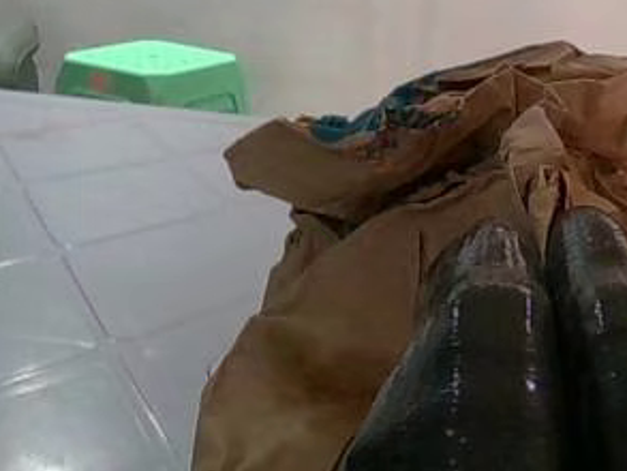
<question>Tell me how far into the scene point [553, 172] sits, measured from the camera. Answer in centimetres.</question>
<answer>Roughly 11.2 centimetres from the viewpoint.</answer>
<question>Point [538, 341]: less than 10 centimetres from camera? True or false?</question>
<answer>True</answer>
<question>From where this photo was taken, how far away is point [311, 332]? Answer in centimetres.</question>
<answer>12.2 centimetres.</answer>
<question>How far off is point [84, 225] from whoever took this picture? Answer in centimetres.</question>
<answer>Roughly 53.2 centimetres.</answer>
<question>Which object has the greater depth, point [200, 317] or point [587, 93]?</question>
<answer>Point [200, 317] is the farther one.</answer>
